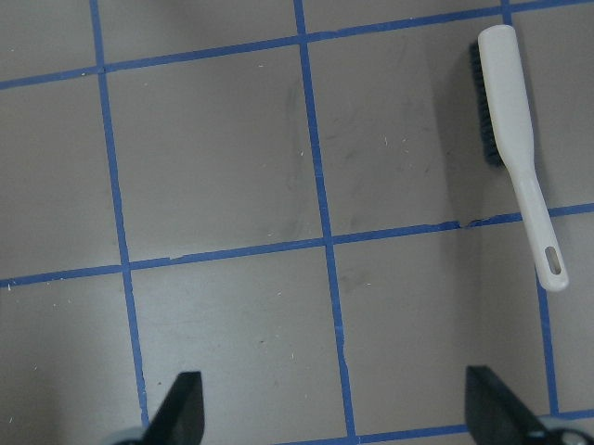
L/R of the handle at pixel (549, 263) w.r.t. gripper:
right
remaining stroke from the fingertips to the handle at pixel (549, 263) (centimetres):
25.8
